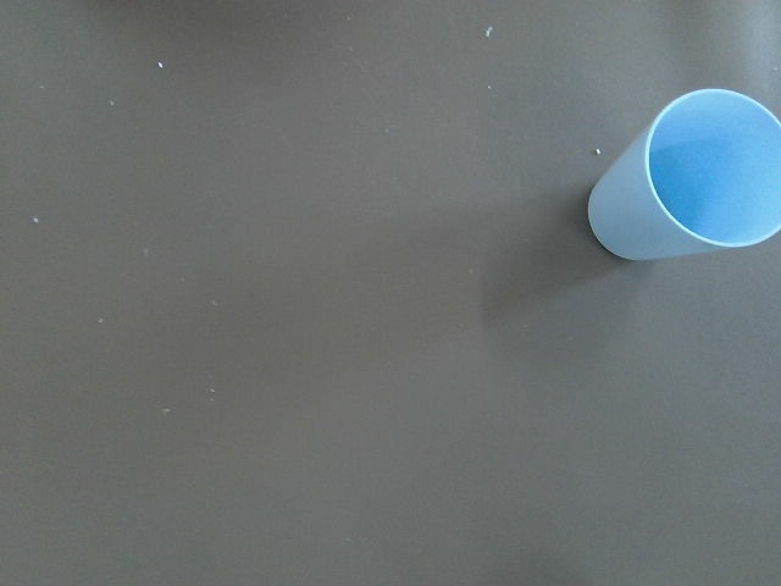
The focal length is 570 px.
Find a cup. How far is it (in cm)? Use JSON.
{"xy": [692, 188], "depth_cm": 32.4}
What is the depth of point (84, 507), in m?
0.291
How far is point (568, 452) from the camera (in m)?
0.319
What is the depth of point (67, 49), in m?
0.326
